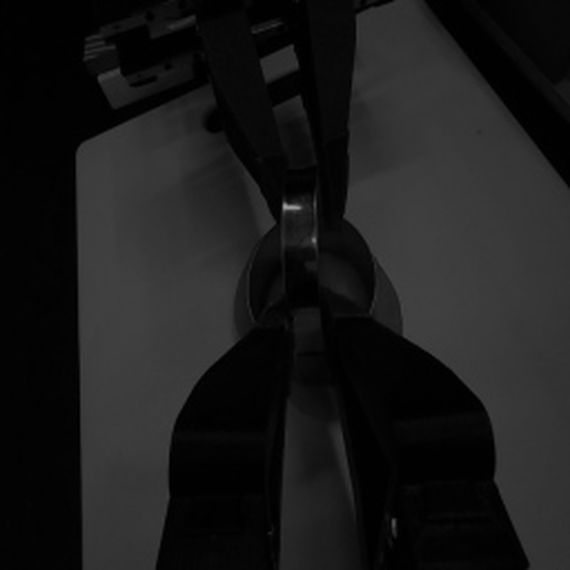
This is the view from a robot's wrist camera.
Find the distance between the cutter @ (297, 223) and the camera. Approximately 4.4 inches.
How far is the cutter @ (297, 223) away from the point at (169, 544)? Approximately 2.9 inches.
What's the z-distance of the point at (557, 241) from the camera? Approximately 7.0 inches.
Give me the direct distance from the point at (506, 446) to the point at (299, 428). Approximately 3.5 inches.
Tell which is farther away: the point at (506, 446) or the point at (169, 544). The point at (506, 446).
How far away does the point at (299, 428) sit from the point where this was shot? Approximately 6.4 inches.
